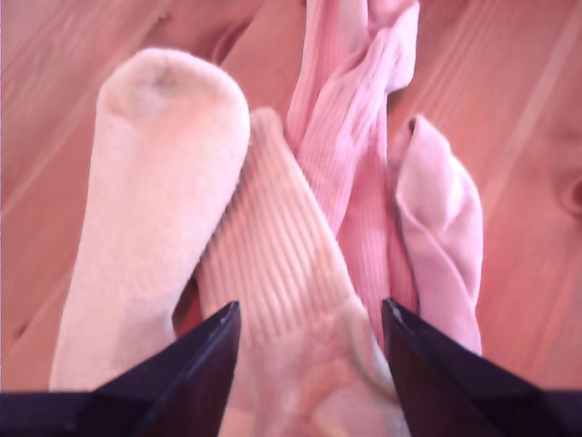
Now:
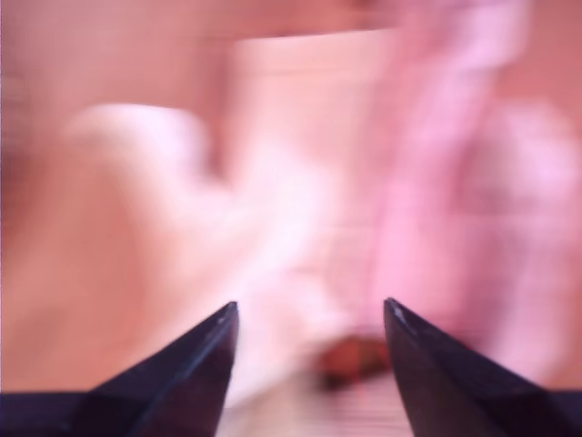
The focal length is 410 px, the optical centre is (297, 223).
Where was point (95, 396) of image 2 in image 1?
on the gripper
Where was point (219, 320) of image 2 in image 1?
on the gripper
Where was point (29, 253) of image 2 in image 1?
out of view
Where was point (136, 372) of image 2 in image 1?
on the gripper
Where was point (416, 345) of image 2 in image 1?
on the gripper
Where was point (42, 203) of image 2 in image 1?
out of view
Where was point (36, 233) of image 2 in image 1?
out of view
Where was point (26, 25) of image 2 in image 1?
out of view
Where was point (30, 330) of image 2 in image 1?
out of view
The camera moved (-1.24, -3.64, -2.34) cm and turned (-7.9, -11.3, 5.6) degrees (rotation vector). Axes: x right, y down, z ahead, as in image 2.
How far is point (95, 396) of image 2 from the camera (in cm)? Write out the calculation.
Same point in image 1: it moves with the camera, so can't triangulate
Depth by eye ≈ 6.0 cm
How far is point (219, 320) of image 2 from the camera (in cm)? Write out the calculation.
Same point in image 1: it moves with the camera, so can't triangulate
Depth by eye ≈ 11.5 cm
